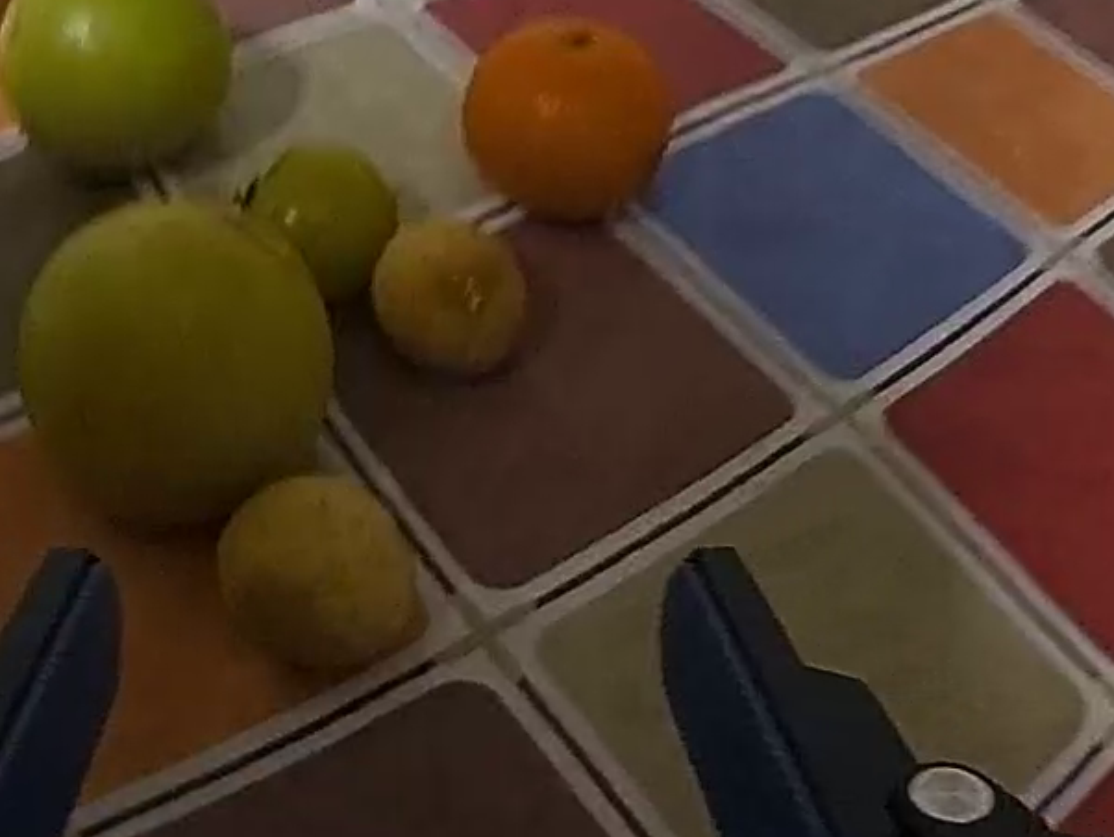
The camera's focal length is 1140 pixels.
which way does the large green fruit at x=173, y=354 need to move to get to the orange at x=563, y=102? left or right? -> Right.
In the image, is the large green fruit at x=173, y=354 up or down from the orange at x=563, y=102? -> Down.
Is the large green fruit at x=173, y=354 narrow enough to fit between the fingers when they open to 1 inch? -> Nope.
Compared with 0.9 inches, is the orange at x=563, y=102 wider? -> Yep.
